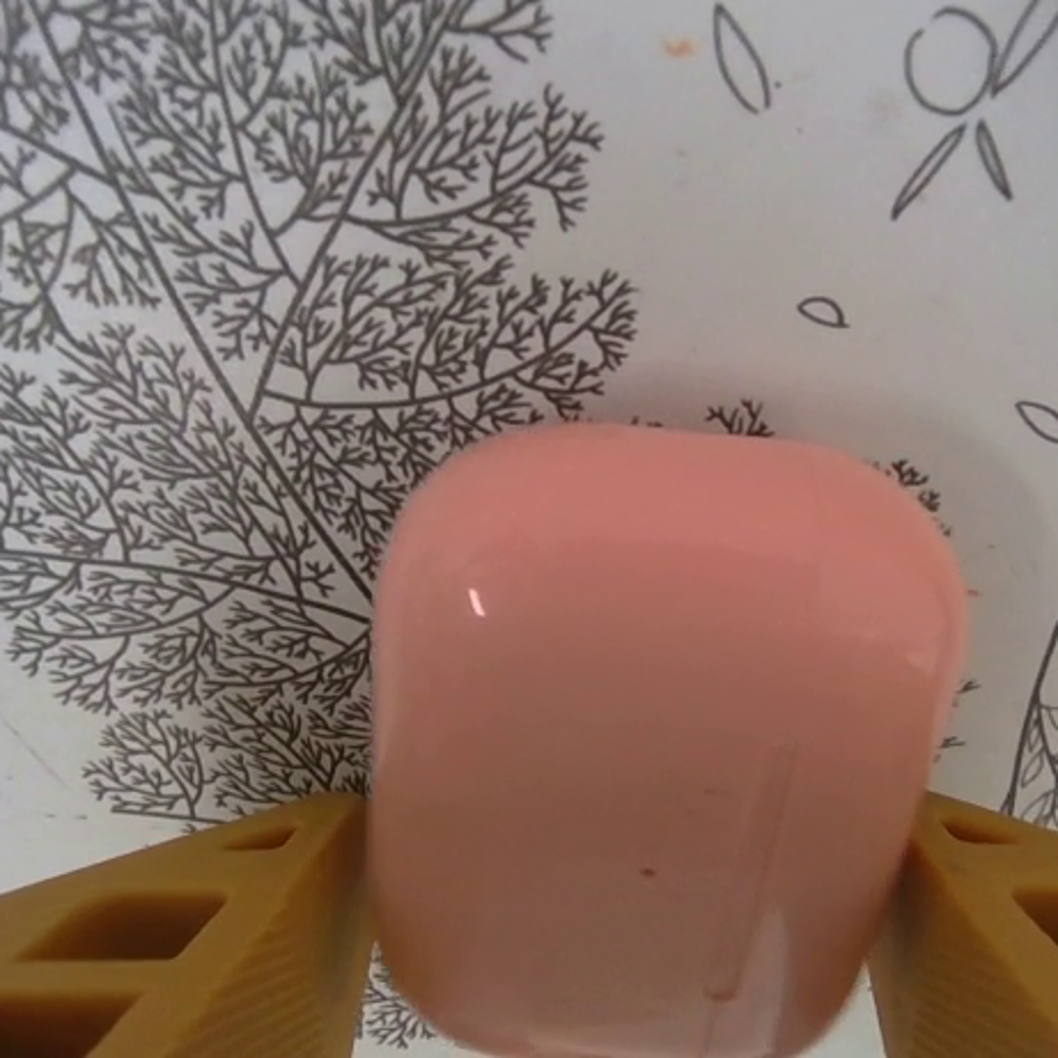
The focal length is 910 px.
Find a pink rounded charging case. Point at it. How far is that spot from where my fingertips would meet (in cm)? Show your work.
Where the fingertips would meet: at (618, 834), depth ≈ 9.4 cm
Pink rounded charging case: at (668, 650), depth ≈ 6.5 cm
Ahead = object depth − fingertip depth = 6.5 − 9.4 = -2.9 cm
Right of the fingertips ≈ 0.3 cm
Down from the fingertips ≈ -2.4 cm
Straight-line distance = √(ahead² + right² + down²) = √((-2.9)² + 0.3² + (-2.4)²) = 3.8 cm
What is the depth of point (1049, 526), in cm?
7.9
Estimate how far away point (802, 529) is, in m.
0.066
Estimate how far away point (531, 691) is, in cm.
6.6
